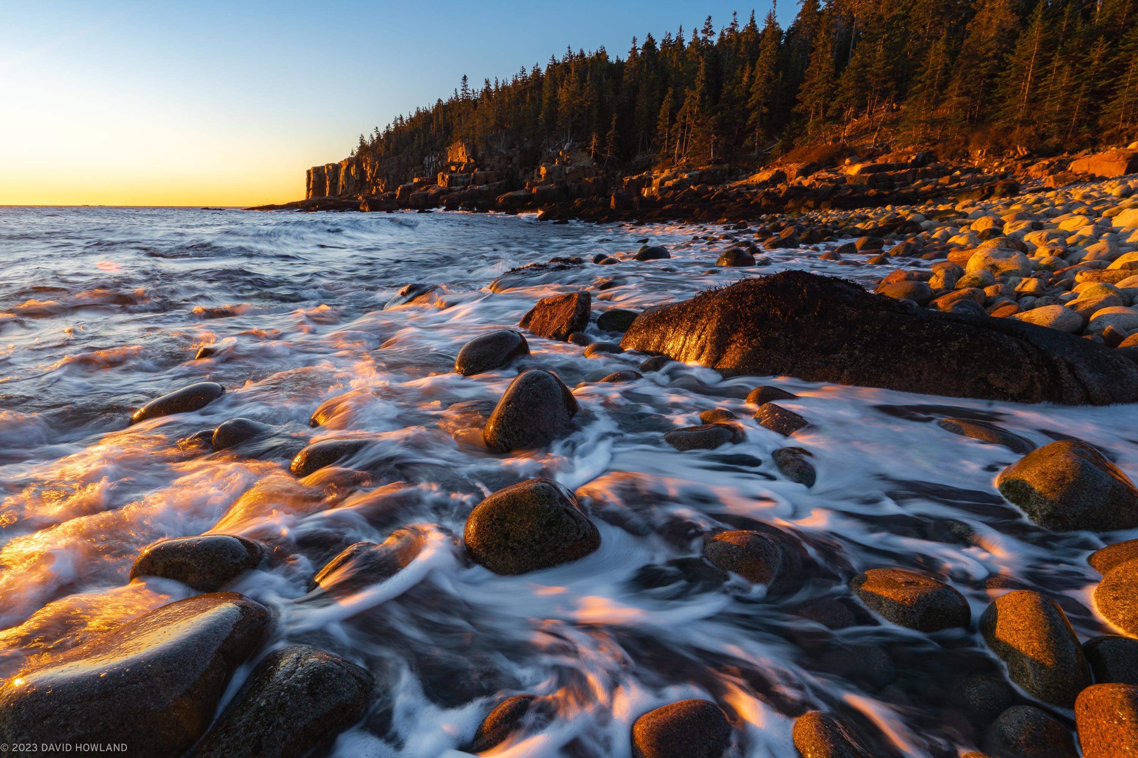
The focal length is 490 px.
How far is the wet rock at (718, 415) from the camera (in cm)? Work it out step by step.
Edge pixels: (700, 420), (736, 414)
Actual size ~ 27.5 cm
Size in the image = sqrt((736 - 700)**2 + (420 - 414)**2) = 36 px
Depth = focal length * actual size / size in the image = 490 * 27.5 / 36 = 374.3 cm
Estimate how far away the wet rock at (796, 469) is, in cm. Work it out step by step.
Edge pixels: (771, 454), (812, 454)
Actual size ~ 26.4 cm
Size in the image = 812 - 771 = 41 px
Depth = focal length * actual size / size in the image = 490 * 26.4 / 41 = 315.5 cm
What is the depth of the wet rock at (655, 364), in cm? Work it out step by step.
Edge pixels: (638, 365), (672, 360)
Actual size ~ 34.6 cm
Size in the image = sqrt((672 - 638)**2 + (365 - 360)**2) = 34 px
Depth = focal length * actual size / size in the image = 490 * 34.6 / 34 = 498.6 cm
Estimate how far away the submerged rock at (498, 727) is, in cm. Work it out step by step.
Edge pixels: (472, 752), (530, 694)
Actual size ~ 27.9 cm
Size in the image = sqrt((530 - 472)**2 + (752 - 694)**2) = 82 px
Depth = focal length * actual size / size in the image = 490 * 27.9 / 82 = 166.7 cm
